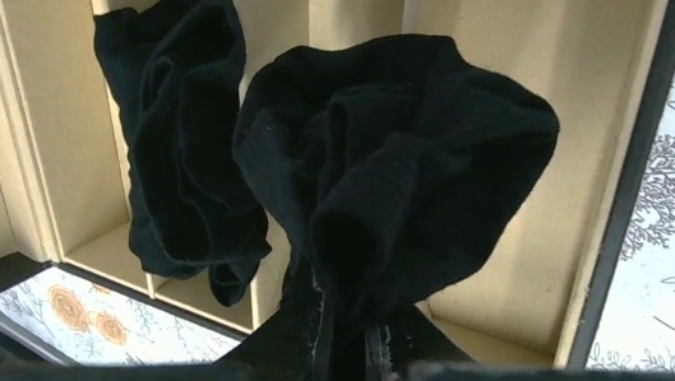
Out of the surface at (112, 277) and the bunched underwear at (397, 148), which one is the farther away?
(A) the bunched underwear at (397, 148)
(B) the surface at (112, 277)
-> B
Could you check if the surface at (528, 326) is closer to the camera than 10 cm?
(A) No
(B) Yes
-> A
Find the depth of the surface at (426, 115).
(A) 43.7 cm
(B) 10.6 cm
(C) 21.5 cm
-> B
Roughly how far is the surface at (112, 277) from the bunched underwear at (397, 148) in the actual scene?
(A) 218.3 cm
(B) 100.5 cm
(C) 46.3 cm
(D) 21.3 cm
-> D
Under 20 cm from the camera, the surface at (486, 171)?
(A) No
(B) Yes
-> B
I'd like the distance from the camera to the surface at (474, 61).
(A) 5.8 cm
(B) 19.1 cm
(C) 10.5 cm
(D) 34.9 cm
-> B
